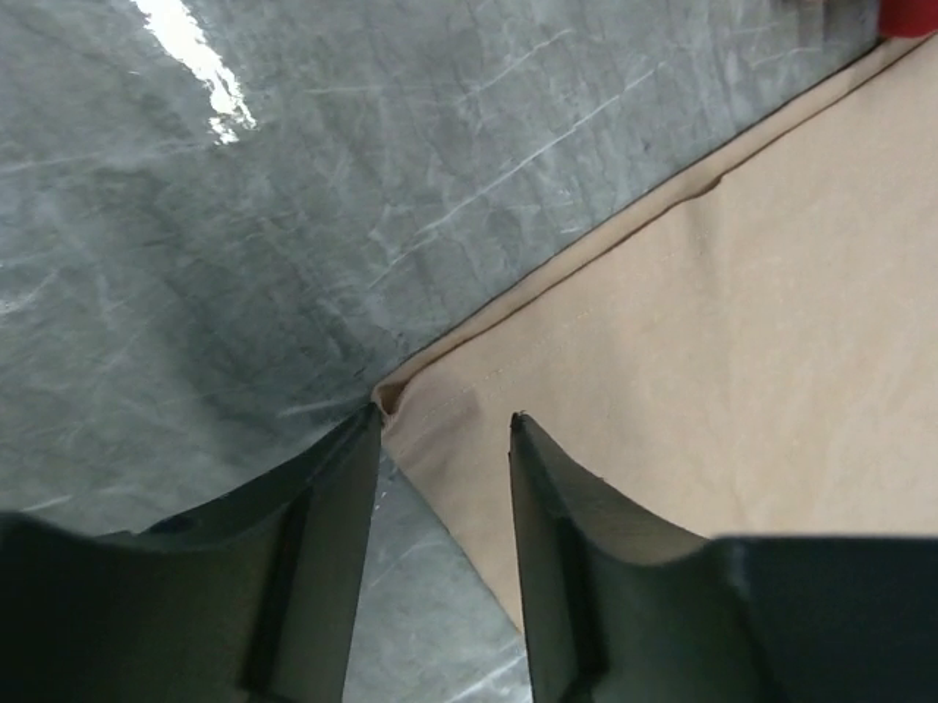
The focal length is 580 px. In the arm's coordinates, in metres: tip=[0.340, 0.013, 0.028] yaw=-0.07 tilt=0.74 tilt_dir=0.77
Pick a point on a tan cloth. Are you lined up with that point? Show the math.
Tan cloth: at (737, 365)
Going straight down, the gripper lands at: (415, 399)
Error right in the image ≈ 0.142 m
Error up in the image ≈ -0.015 m (as if seen from straight overhead; perspective puts the point's pixel above the landing spot)
Image right, in the arm's axes = (cos(yaw), sin(yaw)) = (cos(-0.07), sin(-0.07)) = (0.998, -0.070)
Image up, in the arm's axes = (-sin(yaw), cos(yaw)) = (0.070, 0.998)
Move = error right * image right + error up * image up = 0.142 * (0.998, -0.070) + (-0.015) * (0.070, 0.998) = (0.141, -0.025) m
Goal = tip + move = (0.340, 0.013) + (0.141, -0.025) = (0.481, -0.012) m
Distance to move = sqrt(0.141^2 + (-0.025)^2) = 0.143 m
Lined up (within 0.02 m)? 0.143 >= 0.02, so no
